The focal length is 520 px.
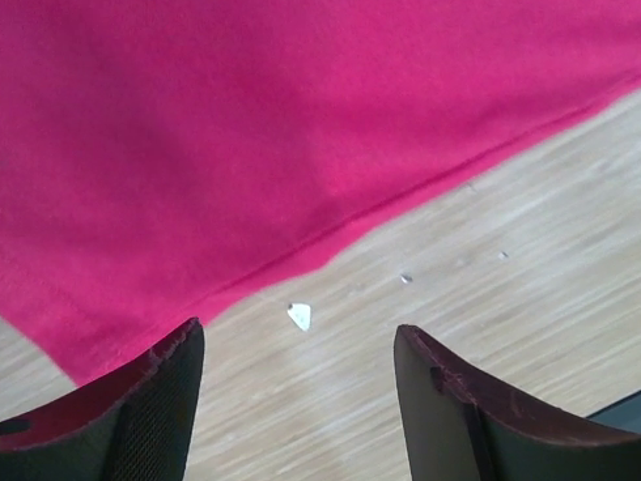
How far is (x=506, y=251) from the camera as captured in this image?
0.223 m

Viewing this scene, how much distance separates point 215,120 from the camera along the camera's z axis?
153mm

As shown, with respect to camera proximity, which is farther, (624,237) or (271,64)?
(624,237)

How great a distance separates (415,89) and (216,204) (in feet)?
0.240

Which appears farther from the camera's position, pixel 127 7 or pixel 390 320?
pixel 390 320

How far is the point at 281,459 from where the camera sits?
0.902ft

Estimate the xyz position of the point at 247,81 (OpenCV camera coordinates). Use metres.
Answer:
(-0.021, -0.045, 0.149)

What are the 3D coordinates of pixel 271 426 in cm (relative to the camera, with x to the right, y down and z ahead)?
(-2.5, 9.4, 25.4)

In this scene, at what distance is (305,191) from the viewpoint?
0.174 meters

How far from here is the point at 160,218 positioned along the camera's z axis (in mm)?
165

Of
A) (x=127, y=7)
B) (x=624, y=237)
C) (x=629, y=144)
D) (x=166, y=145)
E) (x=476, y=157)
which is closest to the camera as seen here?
(x=127, y=7)

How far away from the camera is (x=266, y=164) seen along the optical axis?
0.542 feet

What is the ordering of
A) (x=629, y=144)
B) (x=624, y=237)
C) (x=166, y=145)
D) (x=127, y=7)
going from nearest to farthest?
1. (x=127, y=7)
2. (x=166, y=145)
3. (x=629, y=144)
4. (x=624, y=237)

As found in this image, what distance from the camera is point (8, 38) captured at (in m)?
0.126

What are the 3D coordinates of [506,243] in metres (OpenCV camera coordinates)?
(0.079, 0.002, 0.220)

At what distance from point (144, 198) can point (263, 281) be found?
0.055 meters

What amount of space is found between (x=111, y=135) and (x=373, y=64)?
0.079 metres

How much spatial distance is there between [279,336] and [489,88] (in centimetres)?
12.5

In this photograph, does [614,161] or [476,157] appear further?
[614,161]

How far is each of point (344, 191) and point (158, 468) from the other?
0.108m

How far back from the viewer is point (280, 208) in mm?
175

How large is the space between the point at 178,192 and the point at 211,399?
110 mm

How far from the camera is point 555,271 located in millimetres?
240
